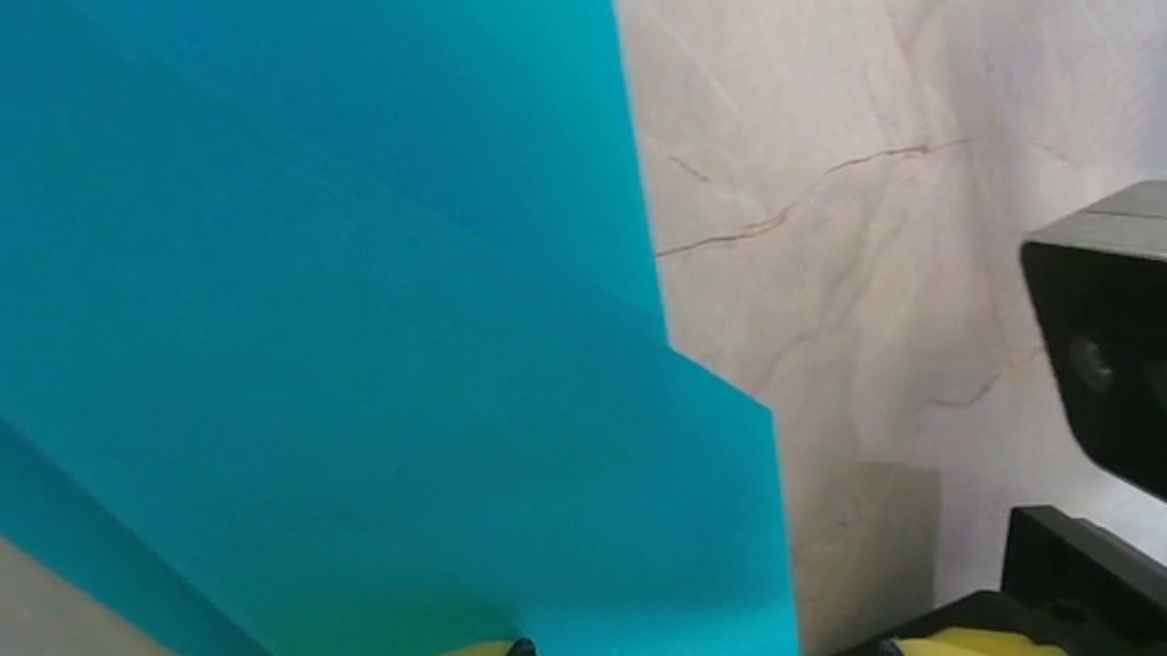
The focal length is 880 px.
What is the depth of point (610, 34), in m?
0.09
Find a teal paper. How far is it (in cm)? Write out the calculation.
Pixel: (405, 443)
Edge pixels: (216, 605), (512, 255)
Apparent size = √((512 − 216)² + (605 − 255)²) = 458 px
Actual size ≈ 4.0 cm
Depth = focal length × actual size ÷ apparent size = 880 × 4.0 ÷ 458 = 7.7 cm
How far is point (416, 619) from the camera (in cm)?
8.4
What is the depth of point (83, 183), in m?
0.06
